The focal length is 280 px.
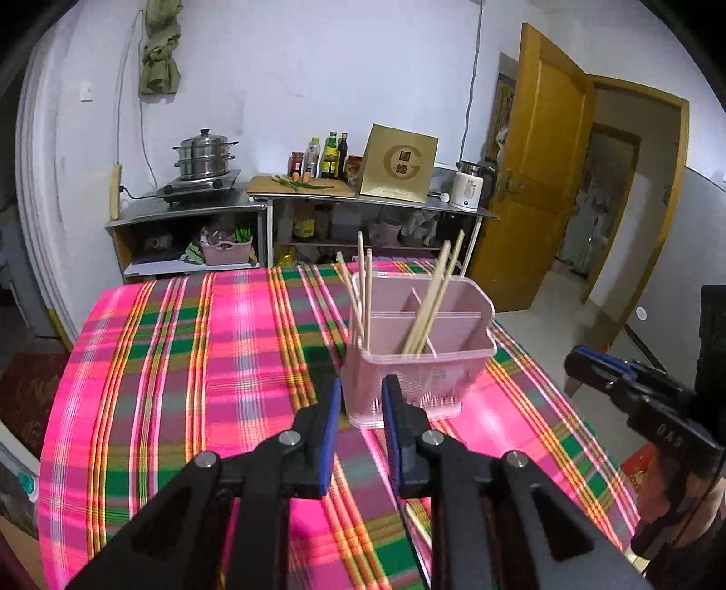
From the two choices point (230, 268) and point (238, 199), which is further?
point (230, 268)

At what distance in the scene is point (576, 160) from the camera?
4.073 feet

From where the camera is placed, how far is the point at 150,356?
31.2cm

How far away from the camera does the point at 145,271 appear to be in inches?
38.43

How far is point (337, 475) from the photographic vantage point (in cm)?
24.3

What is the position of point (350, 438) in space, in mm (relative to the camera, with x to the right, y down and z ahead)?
(-9, 136, 281)

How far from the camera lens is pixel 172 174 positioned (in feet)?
3.654

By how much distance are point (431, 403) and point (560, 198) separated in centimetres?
190.9

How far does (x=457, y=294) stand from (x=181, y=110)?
1.566m

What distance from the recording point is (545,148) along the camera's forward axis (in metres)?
1.148

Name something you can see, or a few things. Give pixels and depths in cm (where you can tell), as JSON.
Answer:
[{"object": "metal shelf", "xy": [371, 204]}, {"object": "pink divided utensil holder", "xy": [446, 368], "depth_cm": 25.9}, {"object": "yellow door", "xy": [539, 173], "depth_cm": 124.8}, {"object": "plaid tablecloth", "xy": [204, 363], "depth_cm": 32.7}, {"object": "chopstick", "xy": [417, 522], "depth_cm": 20.7}, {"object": "steamer pot", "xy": [204, 154], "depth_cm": 89.3}]

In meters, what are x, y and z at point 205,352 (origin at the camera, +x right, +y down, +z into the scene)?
(-0.212, 0.056, 0.343)

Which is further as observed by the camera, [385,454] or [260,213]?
[260,213]

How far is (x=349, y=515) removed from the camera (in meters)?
0.210

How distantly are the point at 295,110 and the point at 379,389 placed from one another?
4.727ft

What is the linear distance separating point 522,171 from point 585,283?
9.199ft

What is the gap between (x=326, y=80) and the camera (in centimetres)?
105.6

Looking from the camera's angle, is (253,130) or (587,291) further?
(587,291)
